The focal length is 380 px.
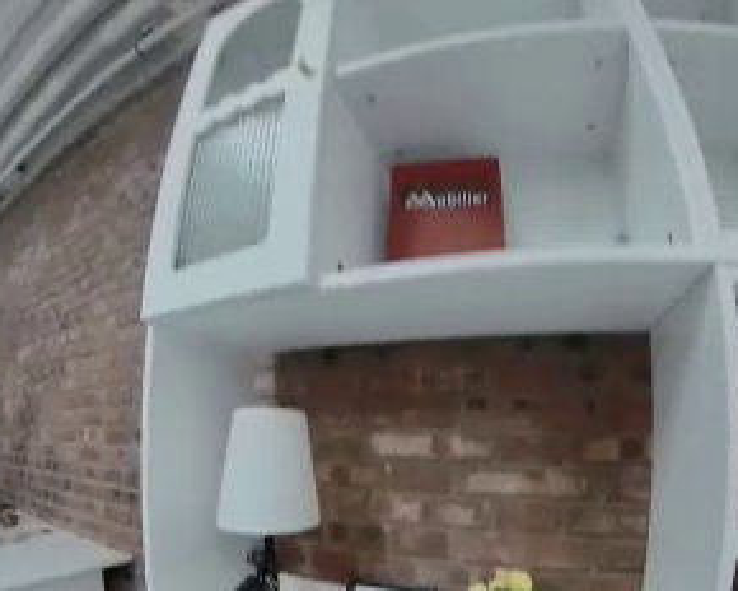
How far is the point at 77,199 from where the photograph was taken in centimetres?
156.4

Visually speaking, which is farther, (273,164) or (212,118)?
(212,118)

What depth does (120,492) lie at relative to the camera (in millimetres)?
928

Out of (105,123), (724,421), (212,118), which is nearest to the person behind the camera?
(724,421)

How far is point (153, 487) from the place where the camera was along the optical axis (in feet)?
1.571

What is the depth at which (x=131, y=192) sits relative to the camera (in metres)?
1.330

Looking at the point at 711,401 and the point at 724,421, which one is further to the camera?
the point at 711,401

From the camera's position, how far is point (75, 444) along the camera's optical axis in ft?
3.598

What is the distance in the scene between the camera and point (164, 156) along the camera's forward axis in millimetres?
1296

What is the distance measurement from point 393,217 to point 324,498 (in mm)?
528

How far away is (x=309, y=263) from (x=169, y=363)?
0.306 metres

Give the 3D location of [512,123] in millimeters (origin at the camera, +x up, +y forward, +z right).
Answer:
(285, 614, 222)

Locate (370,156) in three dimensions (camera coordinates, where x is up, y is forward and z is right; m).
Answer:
(0.227, 0.653, 0.001)

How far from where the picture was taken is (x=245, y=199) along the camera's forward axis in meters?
0.523

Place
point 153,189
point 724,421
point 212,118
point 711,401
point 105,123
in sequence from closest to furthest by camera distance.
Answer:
point 724,421
point 711,401
point 212,118
point 153,189
point 105,123

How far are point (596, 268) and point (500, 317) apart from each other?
0.181 metres

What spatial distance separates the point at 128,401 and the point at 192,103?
0.818 metres

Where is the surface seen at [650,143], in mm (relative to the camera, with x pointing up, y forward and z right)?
(203, 413, 325)

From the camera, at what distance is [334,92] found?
558 millimetres

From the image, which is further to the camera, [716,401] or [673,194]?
[673,194]

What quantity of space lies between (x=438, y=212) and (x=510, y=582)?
552mm

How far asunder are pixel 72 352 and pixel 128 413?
1.570 ft

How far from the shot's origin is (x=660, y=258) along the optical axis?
319 millimetres
